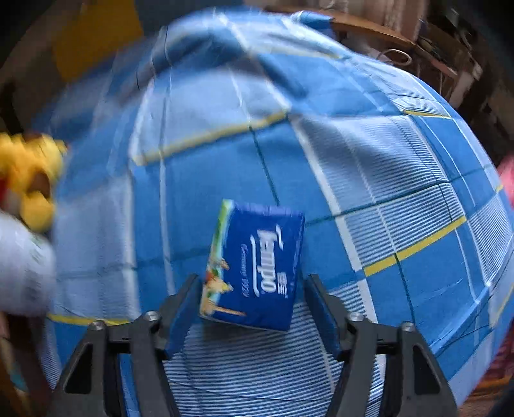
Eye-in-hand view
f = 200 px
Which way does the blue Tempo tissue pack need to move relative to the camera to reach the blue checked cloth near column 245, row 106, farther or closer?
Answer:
Farther
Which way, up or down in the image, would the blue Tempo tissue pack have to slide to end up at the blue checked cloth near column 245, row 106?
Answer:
Up
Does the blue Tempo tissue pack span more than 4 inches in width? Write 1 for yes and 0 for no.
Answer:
0
